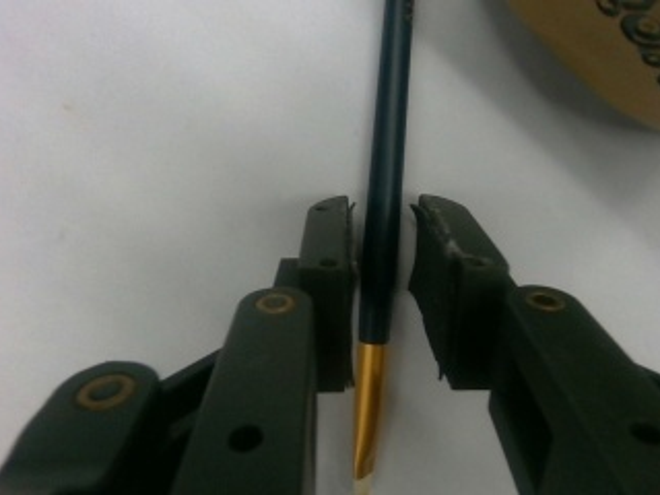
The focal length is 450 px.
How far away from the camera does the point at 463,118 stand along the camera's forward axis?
0.102 meters

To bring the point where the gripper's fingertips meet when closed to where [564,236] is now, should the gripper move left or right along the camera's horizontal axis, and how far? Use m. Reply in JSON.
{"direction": "right", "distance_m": 0.042}

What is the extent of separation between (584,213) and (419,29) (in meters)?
0.058

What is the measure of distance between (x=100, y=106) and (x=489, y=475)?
131mm

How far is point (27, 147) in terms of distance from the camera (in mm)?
104

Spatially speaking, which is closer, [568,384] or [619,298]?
[568,384]

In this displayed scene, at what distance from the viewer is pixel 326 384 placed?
0.248 ft

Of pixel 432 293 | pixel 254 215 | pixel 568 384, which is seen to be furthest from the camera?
pixel 254 215

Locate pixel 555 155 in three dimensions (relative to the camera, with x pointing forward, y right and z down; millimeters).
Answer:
(103, 53, -22)

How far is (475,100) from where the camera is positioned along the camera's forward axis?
101 millimetres

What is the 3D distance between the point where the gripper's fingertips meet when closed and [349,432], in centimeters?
4.1

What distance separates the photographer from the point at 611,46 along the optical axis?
7.7 centimetres

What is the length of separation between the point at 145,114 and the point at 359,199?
0.170 feet

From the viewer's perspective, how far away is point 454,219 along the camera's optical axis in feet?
0.277

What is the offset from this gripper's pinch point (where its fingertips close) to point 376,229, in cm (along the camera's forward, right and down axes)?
(-1.8, -0.5, -1.0)

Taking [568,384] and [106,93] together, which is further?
[106,93]

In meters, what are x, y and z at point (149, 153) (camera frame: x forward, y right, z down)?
(0.104, -0.041, -0.021)

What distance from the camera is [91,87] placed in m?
0.102

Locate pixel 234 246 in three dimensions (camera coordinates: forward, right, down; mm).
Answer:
(107, -22, 0)

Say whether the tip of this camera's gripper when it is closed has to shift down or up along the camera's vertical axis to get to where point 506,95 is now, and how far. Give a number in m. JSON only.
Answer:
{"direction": "up", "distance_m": 0.042}

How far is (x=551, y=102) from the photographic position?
10.1 centimetres

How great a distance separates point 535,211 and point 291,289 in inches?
2.60

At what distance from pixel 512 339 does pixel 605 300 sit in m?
0.058

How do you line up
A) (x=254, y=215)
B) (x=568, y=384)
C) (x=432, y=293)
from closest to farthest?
(x=568, y=384) → (x=432, y=293) → (x=254, y=215)

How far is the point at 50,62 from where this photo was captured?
101mm

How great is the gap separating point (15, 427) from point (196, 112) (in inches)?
3.54

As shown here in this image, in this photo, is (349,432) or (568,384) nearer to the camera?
(568,384)
